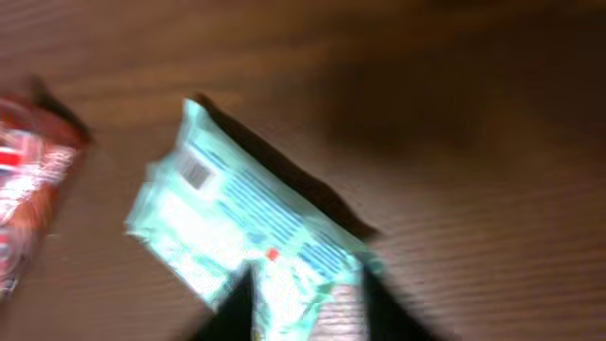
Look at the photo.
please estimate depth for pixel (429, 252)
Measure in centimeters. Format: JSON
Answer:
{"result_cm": 15.6}
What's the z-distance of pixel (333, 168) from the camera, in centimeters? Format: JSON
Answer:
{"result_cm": 16.1}
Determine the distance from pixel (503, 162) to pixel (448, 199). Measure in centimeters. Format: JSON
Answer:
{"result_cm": 3.1}
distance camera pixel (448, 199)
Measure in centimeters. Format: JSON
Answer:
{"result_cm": 15.2}
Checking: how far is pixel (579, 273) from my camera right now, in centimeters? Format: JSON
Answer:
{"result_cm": 14.5}
